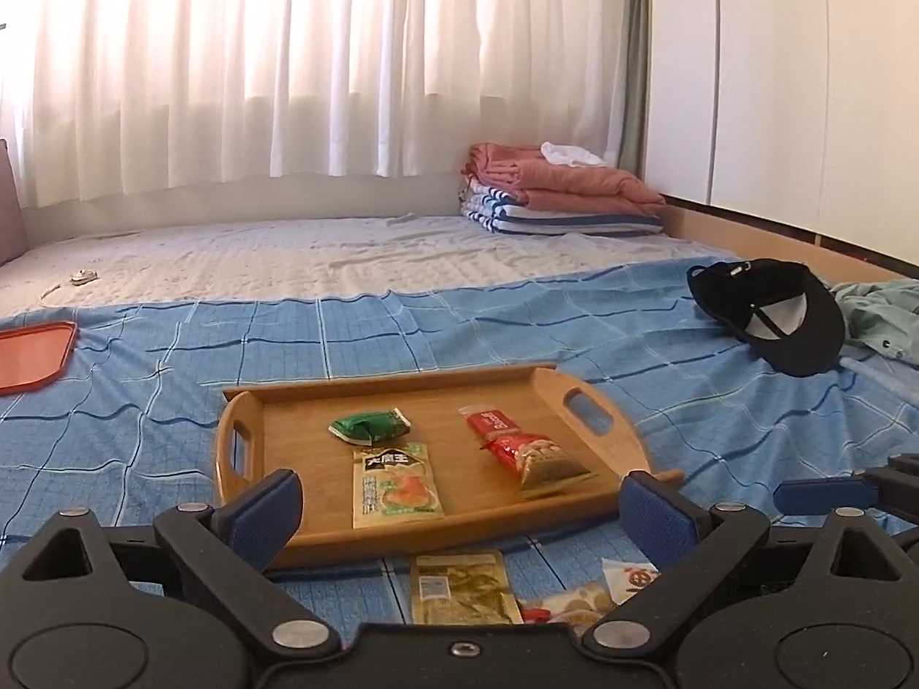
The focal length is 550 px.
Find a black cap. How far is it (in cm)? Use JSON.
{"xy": [770, 303], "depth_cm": 84.2}
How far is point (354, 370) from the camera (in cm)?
64.4
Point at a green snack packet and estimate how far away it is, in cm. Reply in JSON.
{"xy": [367, 429], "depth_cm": 47.7}
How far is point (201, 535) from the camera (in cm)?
8.2
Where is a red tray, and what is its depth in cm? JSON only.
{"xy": [18, 359], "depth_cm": 58.7}
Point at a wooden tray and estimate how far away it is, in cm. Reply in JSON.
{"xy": [283, 422], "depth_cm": 50.7}
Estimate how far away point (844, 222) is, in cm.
104.0
